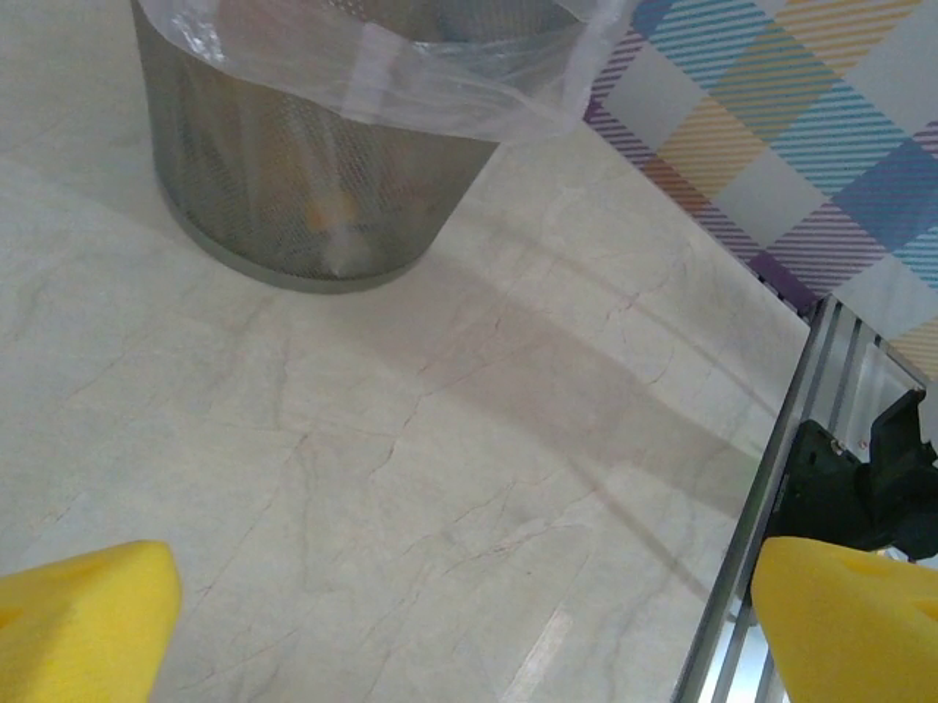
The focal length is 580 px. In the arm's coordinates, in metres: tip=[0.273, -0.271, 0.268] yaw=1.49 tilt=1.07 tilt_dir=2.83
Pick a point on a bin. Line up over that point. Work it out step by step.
Bin: pixel (304, 196)
Going straight down, the gripper lands at: (275, 672)
Offset right in the image ≈ -0.034 m (measured in the arm's xy plane; from this camera angle, the point appears right of the landing spot)
Offset up in the image ≈ 0.220 m
Image right, in the arm's axes = (cos(yaw), sin(yaw)) = (cos(1.49), sin(1.49)) = (0.081, 0.997)
Image up, in the arm's axes = (-sin(yaw), cos(yaw)) = (-0.997, 0.081)
Move = offset right · image right + offset up · image up = -0.034 · (0.081, 0.997) + 0.220 · (-0.997, 0.081) = (-0.222, -0.016) m
New position = tip + move = (0.273, -0.271) + (-0.222, -0.016) = (0.051, -0.287) m
Distance to move = √((-0.222)² + (-0.016)²) = 0.223 m
Lined up before moving (within 0.02 m)? 0.223 ≥ 0.02, so no
